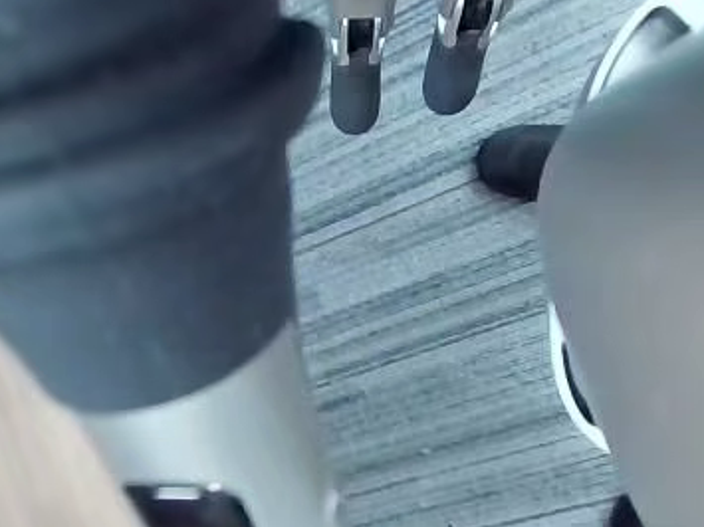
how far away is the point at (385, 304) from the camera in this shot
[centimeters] roughly 61.5 centimeters
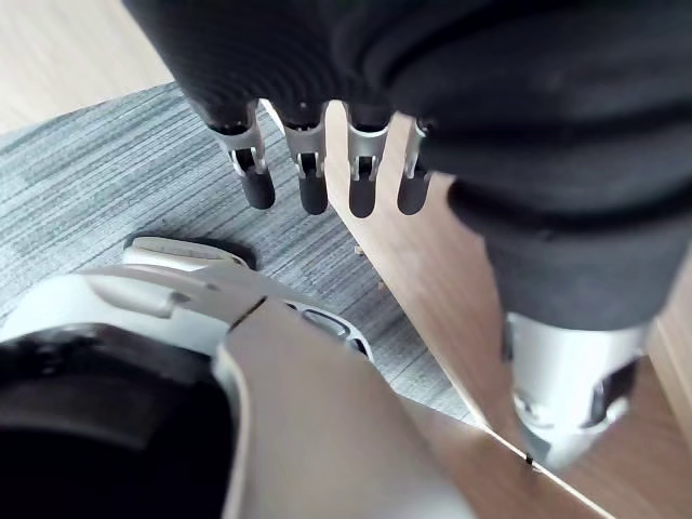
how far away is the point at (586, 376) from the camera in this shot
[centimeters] roughly 4.9 centimeters
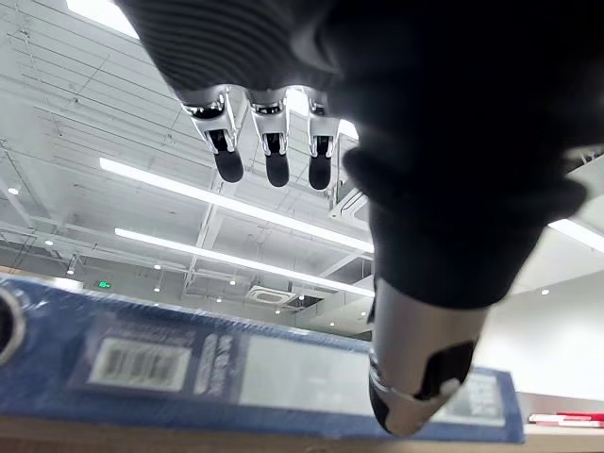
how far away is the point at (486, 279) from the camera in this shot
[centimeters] roughly 6.4 centimeters
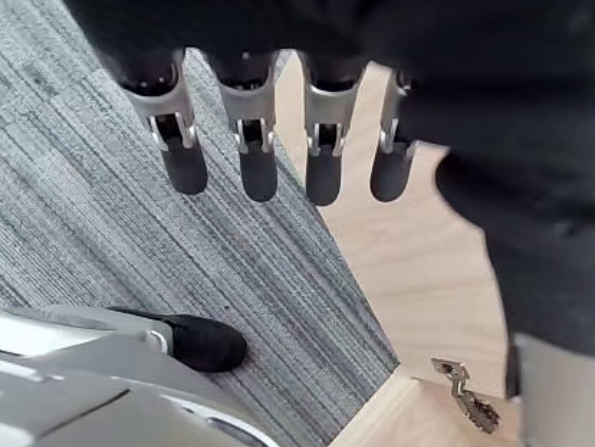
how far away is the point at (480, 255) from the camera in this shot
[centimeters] roughly 36.4 centimeters
